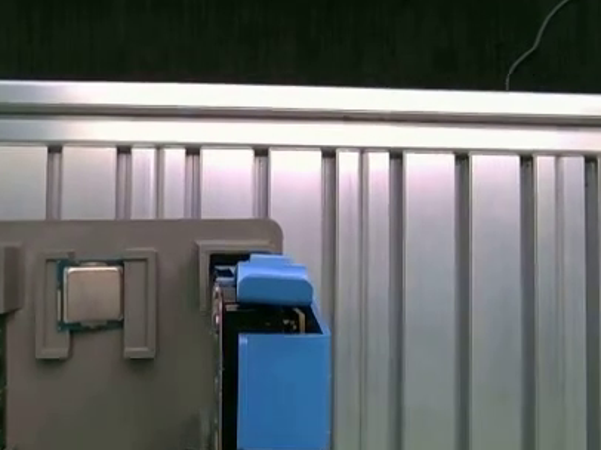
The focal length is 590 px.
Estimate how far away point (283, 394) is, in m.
0.12
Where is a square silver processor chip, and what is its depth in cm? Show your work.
Location: (92, 293)
Opposite edges: (62, 295), (122, 295)
Size in the image = 122 - 62 = 60 px
Actual size ≈ 3.1 cm
Distance from the camera = focal length * actual size / size in the image = 590 * 3.1 / 60 = 30.5 cm
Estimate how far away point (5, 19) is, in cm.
116.2
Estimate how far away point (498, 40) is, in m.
1.20
